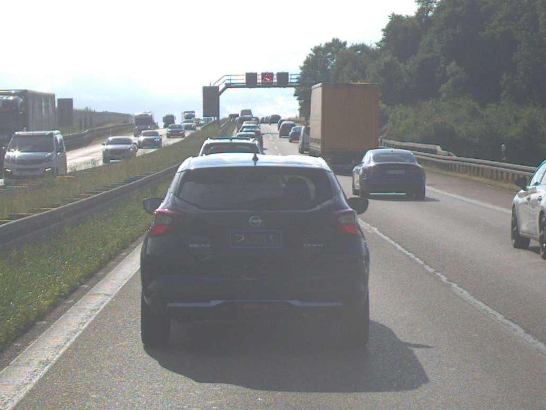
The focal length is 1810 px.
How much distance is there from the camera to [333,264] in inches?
521

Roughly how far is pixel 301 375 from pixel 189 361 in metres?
1.16

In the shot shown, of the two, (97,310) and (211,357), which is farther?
(97,310)

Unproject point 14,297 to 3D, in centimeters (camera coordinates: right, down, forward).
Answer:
(-207, 73, 1455)

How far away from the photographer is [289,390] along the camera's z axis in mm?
11448

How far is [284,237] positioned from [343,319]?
0.82m

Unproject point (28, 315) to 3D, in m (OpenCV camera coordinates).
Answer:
(-1.92, 0.87, 14.31)

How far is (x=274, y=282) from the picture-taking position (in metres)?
12.8

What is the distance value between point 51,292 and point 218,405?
6.04 m

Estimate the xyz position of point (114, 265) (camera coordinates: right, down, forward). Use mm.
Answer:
(-1972, 746, 22537)

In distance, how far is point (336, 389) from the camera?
11.7 metres

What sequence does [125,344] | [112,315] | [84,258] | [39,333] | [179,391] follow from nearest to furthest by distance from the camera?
1. [179,391]
2. [125,344]
3. [39,333]
4. [112,315]
5. [84,258]

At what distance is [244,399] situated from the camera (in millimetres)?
11114

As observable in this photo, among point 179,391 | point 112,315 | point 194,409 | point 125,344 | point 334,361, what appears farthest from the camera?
point 112,315

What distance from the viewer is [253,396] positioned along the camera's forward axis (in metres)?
11.2

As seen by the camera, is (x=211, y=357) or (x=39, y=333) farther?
(x=39, y=333)

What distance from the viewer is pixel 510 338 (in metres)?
14.7

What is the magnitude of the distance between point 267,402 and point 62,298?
21.2 ft

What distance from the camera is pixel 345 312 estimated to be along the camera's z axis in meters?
13.2

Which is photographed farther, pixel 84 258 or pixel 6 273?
pixel 84 258

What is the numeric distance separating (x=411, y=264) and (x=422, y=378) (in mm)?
11373

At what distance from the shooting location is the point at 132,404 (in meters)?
10.8

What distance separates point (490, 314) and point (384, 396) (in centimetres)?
541
